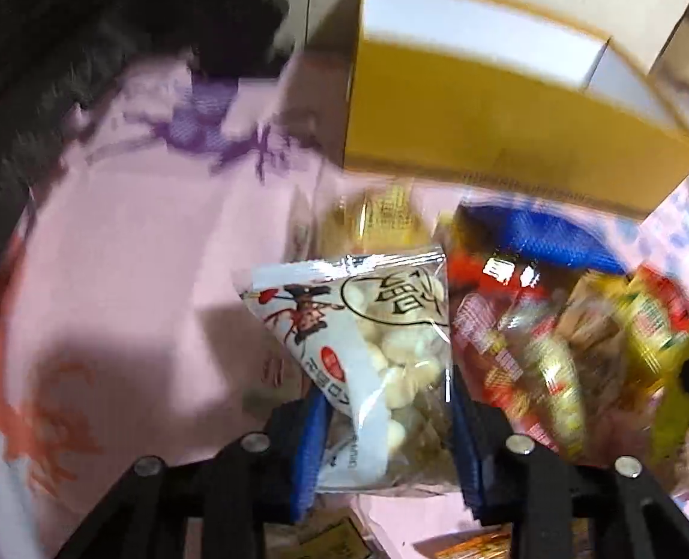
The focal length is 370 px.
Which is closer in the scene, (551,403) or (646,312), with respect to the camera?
(551,403)

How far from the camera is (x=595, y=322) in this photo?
174 millimetres

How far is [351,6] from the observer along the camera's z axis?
34.3 cm

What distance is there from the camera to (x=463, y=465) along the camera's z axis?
7.8cm

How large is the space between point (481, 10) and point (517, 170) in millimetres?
230

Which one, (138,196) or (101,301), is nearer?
(101,301)

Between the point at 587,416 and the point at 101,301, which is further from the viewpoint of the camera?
the point at 101,301

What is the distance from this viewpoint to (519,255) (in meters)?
0.217

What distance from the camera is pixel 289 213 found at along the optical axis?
25.8cm

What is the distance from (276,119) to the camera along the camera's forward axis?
1.027 ft

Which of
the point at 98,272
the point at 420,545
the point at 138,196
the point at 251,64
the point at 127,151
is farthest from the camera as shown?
the point at 251,64

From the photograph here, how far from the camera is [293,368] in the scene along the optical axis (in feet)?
0.626

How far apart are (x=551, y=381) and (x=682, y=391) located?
0.077 m

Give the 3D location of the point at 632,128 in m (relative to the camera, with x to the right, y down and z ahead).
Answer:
(0.216, -0.118, 0.200)

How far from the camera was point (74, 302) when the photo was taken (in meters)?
0.209

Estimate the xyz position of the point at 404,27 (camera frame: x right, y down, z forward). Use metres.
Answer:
(0.062, -0.296, 0.355)

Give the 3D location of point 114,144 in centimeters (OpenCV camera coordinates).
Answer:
(-22.5, -12.7, 28.7)

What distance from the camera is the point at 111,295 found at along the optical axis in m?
0.215

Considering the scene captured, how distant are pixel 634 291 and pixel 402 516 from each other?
0.219 meters

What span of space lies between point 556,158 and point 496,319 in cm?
15.4

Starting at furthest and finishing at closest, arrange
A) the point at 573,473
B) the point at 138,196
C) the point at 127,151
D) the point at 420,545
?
the point at 127,151 > the point at 138,196 > the point at 420,545 > the point at 573,473

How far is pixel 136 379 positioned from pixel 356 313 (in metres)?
0.159

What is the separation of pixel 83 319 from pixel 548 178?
1.211 feet
